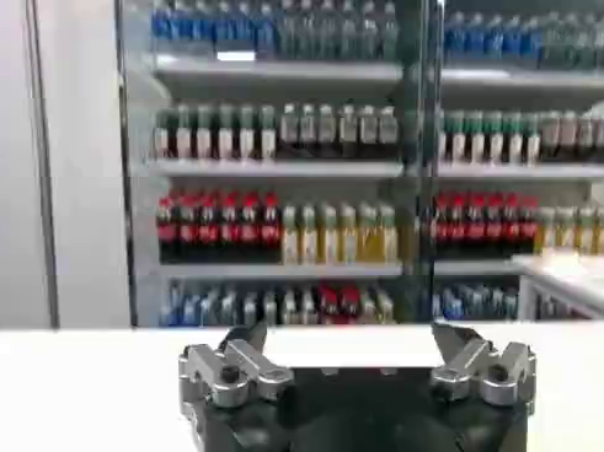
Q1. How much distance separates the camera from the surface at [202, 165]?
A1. 142 cm

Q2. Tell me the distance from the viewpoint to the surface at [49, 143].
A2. 200 cm

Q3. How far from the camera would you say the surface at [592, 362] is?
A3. 56 cm

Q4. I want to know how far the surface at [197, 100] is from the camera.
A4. 176 cm

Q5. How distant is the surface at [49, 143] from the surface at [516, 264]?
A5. 209 cm

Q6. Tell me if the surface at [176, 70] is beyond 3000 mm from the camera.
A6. No

